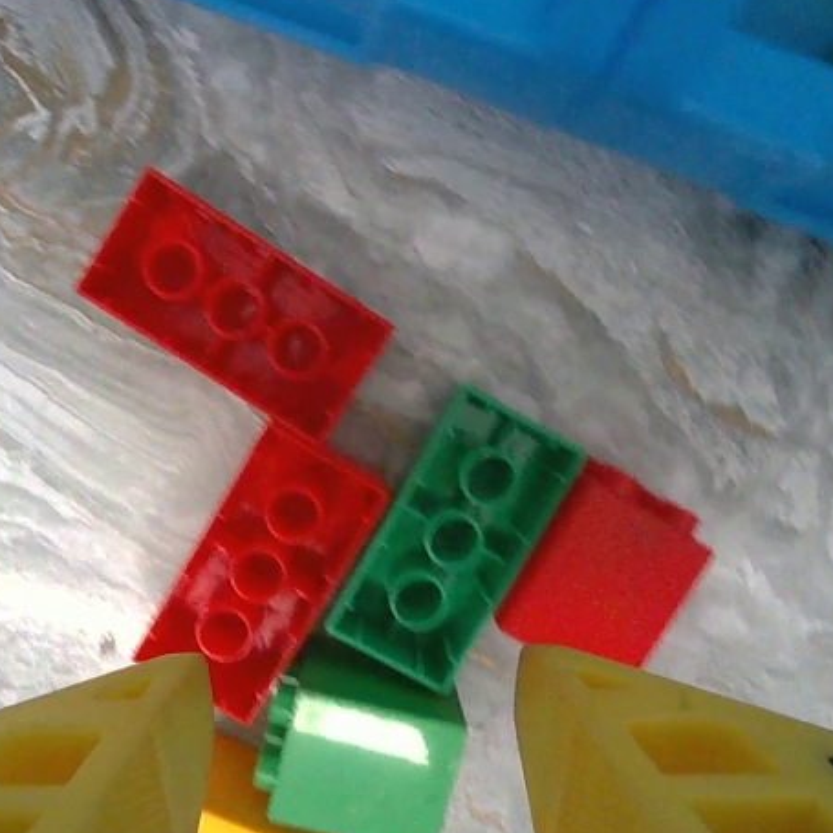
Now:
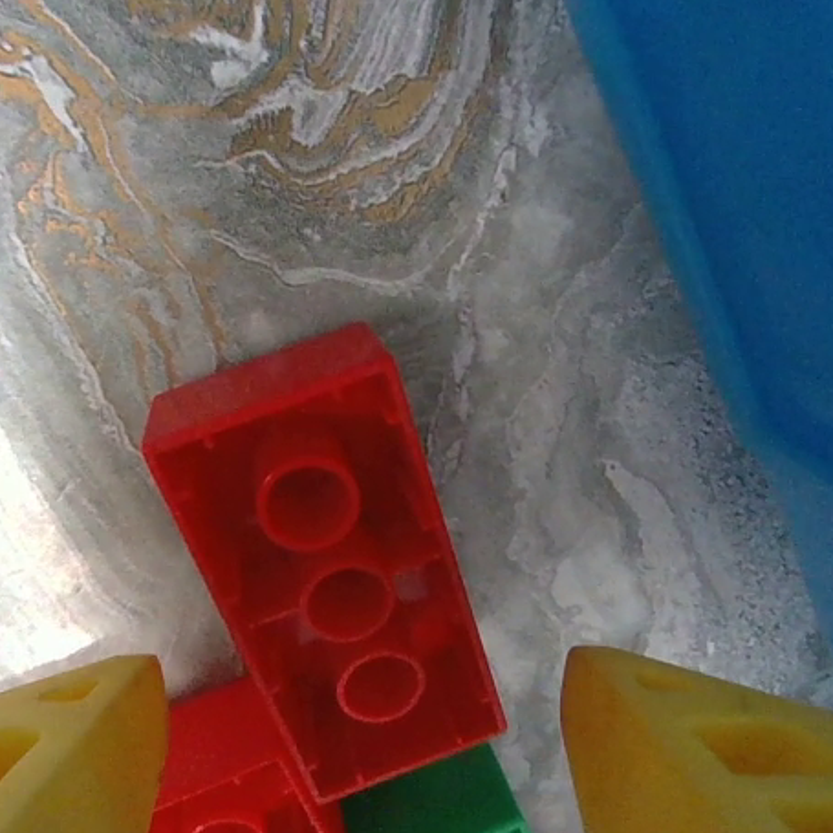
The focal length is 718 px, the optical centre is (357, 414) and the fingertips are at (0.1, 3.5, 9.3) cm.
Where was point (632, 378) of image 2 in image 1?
[354, 108]
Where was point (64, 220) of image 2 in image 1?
[19, 247]
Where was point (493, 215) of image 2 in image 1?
[202, 92]
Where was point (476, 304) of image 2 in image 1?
[231, 139]
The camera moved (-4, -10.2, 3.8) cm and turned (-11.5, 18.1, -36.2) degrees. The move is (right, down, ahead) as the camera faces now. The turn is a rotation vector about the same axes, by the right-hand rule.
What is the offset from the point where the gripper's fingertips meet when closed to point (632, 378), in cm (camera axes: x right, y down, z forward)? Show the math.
In image 1: (354, 108)
Lens distortion: small
Corrected for the turn = (354, 108) rotated by (11.5, -18.1, 36.2) degrees = (379, -82)
Disparity in y = -82 − 378 = -460 px
Pixels from centre = -82 − 414 = -496 px
Depth = (focal length × move down − pixels from centre × move ahead) ÷ disparity = (718 × (-10.2) − (-496) × 3.8) ÷ (-460) = (-7323.6 − (-1884.8)) ÷ (-460) = -5438.8 ÷ (-460) = 11.8 cm
Right of the camera = (x − centre x) × depth ÷ focal length = (632 − 357) × 11.8 ÷ 718 = 4.5 cm
Down from the camera = (y − centre y) × depth ÷ focal length = (378 − 414) × 11.8 ÷ 718 = -0.6 cm
From the fingertips = (right, down, depth) − fingertips = (4.5, -0.6, 11.8) − (0.1, 3.5, 9.3) = (4.4, -4.1, 2.5) cm
Is that point where the fingertips would close? no
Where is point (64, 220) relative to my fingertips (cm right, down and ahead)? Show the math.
In image 1: (19, 247)
Lens distortion: small
Corrected for the turn = (19, 247) rotated by (11.5, -18.1, 36.2) degrees = (-70, -276)
Disparity in y = -276 − 220 = -496 px
Pixels from centre = -276 − 414 = -690 px
Depth = (focal length × move down − pixels from centre × move ahead) ÷ disparity = (718 × (-10.2) − (-690) × 3.8) ÷ (-496) = (-7323.6 − (-2622)) ÷ (-496) = -4701.6 ÷ (-496) = 9.5 cm
Right of the camera = (x − centre x) × depth ÷ focal length = (64 − 357) × 9.5 ÷ 718 = -3.9 cm
Down from the camera = (y − centre y) × depth ÷ focal length = (220 − 414) × 9.5 ÷ 718 = -2.6 cm
From the fingertips = (right, down, depth) − fingertips = (-3.9, -2.6, 9.5) − (0.1, 3.5, 9.3) = (-4.0, -6.1, 0.2) cm
Is that point where the fingertips would close? no
